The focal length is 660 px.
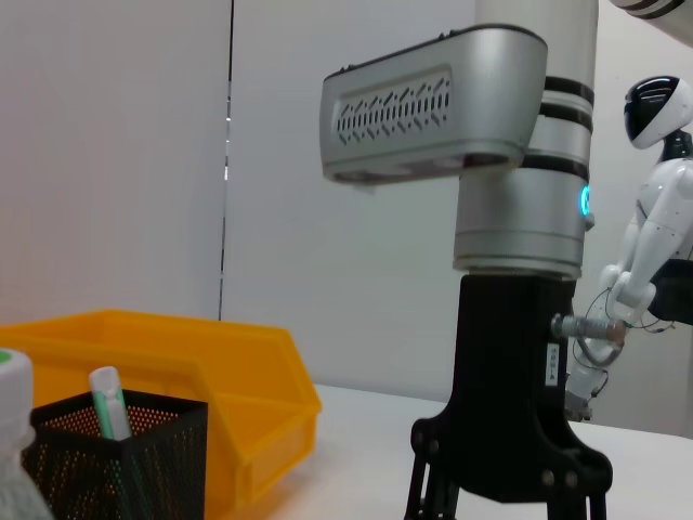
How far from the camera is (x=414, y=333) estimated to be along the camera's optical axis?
81.9cm

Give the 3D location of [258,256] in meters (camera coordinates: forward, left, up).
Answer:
(0.870, 0.107, 0.008)

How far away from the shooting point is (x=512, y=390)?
0.27 metres

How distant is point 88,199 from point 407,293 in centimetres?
38.4

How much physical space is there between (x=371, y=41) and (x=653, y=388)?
187.6 cm

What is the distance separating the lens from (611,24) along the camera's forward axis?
2310mm

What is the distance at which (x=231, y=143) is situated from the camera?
87.2 centimetres

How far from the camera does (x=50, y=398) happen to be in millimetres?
461

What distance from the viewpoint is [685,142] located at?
186.0 cm

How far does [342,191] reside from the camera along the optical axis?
834 mm

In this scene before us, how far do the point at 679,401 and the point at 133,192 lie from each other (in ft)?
6.81

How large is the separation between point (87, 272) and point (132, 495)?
402mm

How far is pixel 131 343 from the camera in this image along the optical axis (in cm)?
57.1

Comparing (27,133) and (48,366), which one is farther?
(27,133)

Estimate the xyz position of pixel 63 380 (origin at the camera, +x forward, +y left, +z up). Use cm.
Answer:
(45.2, 18.7, -8.0)

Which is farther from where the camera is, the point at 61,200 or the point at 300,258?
the point at 300,258

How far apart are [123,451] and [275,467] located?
0.605ft

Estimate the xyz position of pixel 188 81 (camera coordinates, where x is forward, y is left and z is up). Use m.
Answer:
(0.794, 0.180, 0.217)

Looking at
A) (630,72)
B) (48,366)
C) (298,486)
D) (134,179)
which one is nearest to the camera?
(48,366)

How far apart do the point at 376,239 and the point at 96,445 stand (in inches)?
22.17

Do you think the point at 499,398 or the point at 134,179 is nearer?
the point at 499,398

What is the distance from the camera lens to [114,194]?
68.8 cm

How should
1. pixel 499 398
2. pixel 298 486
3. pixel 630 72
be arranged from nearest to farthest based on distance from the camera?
pixel 499 398 < pixel 298 486 < pixel 630 72
